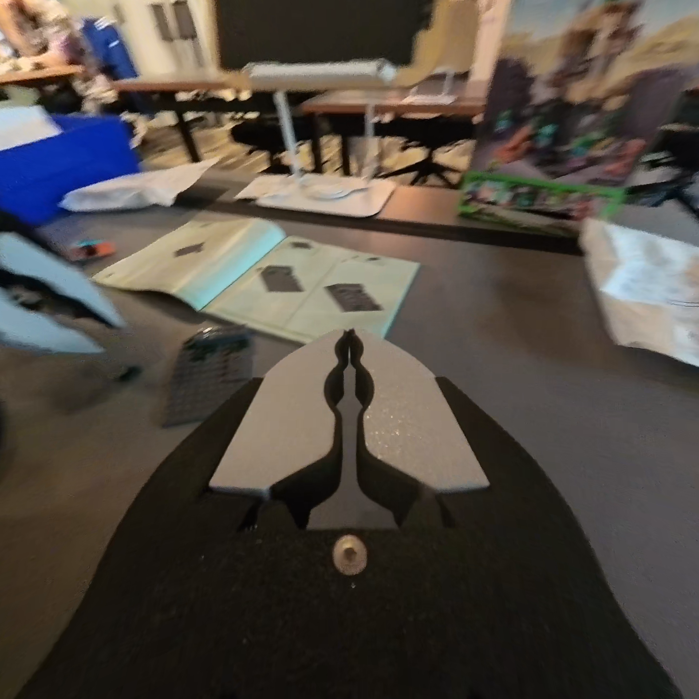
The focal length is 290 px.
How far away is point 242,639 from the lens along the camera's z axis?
41 mm

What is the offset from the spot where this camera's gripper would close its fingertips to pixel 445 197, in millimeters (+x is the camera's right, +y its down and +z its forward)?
(169, -257, 370)

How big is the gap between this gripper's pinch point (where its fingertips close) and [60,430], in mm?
256

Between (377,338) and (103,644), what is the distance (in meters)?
0.099

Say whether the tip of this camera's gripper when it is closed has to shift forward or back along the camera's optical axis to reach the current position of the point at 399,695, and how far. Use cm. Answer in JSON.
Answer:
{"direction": "back", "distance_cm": 10.7}

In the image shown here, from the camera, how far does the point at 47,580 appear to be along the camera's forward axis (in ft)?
0.548

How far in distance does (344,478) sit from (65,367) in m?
0.285

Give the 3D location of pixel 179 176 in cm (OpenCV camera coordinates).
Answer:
(-32.6, -33.1, 56.1)

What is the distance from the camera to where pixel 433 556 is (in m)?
0.049

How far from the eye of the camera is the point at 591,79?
319 millimetres

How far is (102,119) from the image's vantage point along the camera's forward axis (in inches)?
23.47

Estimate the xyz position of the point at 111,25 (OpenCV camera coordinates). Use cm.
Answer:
(-230.6, -314.2, 284.2)

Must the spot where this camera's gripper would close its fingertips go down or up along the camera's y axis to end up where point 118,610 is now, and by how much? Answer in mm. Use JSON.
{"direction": "down", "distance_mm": 50}

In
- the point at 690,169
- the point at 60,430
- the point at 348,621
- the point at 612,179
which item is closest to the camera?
the point at 348,621

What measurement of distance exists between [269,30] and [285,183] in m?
0.205

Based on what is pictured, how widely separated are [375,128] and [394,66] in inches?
55.83

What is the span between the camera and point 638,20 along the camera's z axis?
0.928ft

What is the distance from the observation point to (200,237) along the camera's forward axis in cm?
42.7

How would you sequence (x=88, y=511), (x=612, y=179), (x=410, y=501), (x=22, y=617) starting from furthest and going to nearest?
(x=612, y=179)
(x=88, y=511)
(x=22, y=617)
(x=410, y=501)

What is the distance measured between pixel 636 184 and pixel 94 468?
3.429 meters

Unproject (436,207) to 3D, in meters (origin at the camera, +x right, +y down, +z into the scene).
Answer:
(0.145, -0.236, 0.488)

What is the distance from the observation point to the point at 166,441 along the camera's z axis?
0.222 meters

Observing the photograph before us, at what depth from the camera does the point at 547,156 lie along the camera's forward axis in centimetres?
37.0

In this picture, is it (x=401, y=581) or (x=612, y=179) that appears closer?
(x=401, y=581)

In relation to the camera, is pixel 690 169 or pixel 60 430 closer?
pixel 60 430

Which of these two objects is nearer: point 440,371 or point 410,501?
point 410,501

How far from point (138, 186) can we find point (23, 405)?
0.392 meters
